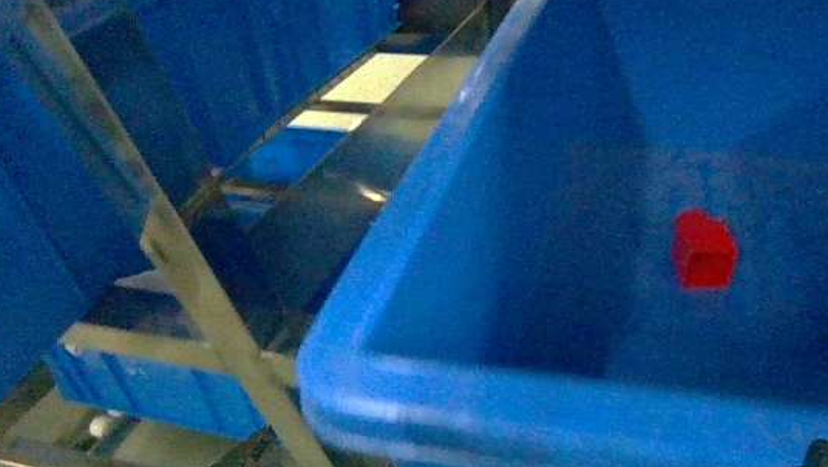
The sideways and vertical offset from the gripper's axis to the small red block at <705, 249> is 13 cm to the right and 10 cm down.
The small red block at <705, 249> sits 34 cm from the gripper's fingertips.
